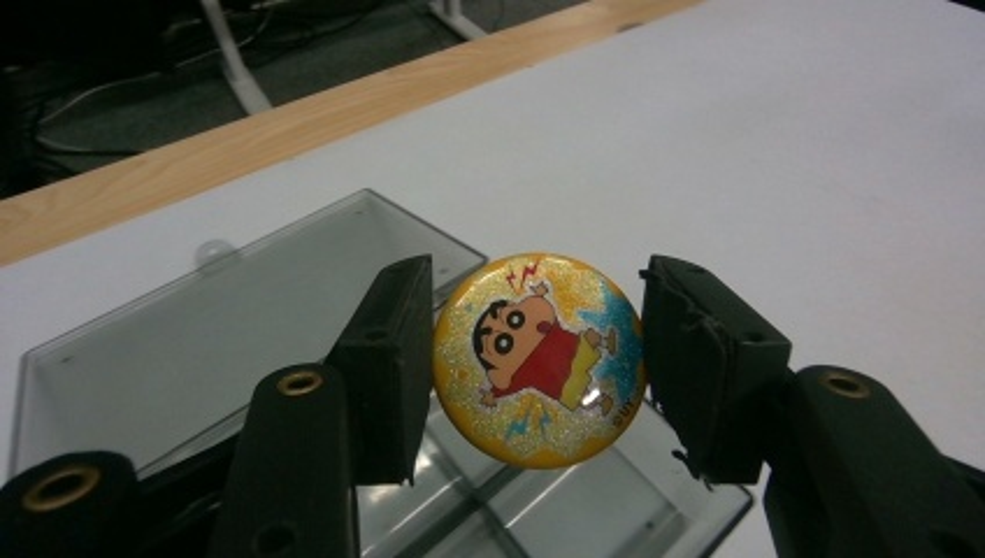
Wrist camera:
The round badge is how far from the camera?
about 89 mm
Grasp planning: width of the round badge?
about 36 mm
